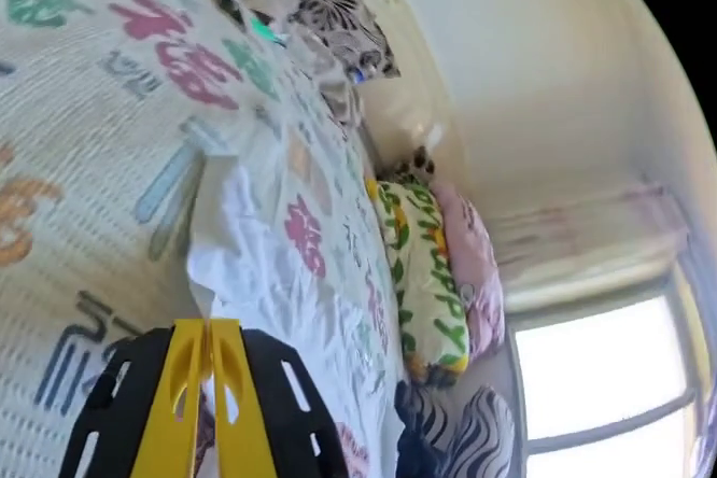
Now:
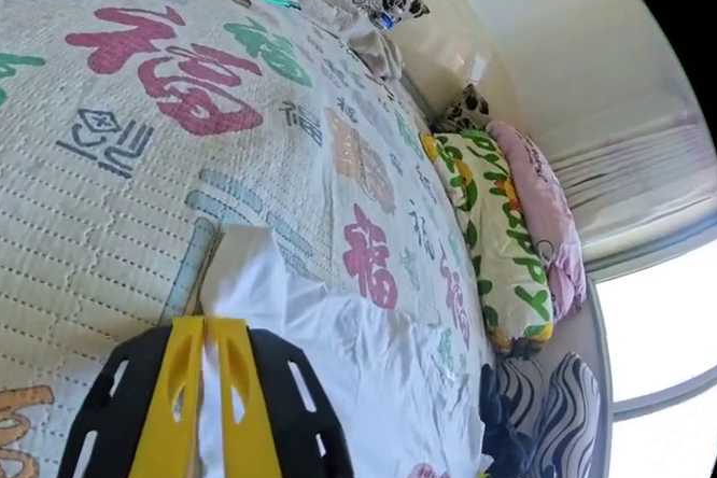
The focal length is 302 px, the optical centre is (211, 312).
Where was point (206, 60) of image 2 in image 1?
[204, 57]
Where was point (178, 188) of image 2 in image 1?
[174, 119]
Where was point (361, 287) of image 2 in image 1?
[297, 250]
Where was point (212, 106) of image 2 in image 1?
[203, 86]
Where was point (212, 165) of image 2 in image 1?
[199, 116]
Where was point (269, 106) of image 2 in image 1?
[245, 102]
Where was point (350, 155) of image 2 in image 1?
[300, 161]
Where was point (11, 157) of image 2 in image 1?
[65, 56]
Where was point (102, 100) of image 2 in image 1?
[129, 52]
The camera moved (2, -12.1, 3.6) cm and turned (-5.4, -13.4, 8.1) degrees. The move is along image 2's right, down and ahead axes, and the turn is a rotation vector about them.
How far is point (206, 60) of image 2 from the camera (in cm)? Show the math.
In image 1: (204, 57)
Lens distortion: too large to triangulate
Depth by eye ≈ 29.8 cm
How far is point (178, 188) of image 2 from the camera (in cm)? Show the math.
In image 1: (174, 119)
Lens distortion: too large to triangulate
Depth by eye ≈ 21.7 cm
